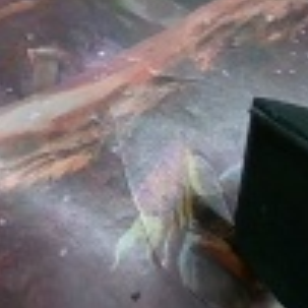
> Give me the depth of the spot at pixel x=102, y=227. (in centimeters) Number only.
9.7
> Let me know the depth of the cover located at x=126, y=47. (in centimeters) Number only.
11.2
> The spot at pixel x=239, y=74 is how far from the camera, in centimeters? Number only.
11.4
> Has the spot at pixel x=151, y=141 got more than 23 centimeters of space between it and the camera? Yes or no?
No
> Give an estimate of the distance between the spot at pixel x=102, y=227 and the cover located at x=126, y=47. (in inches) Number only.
1.3
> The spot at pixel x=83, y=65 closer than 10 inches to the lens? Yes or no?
Yes
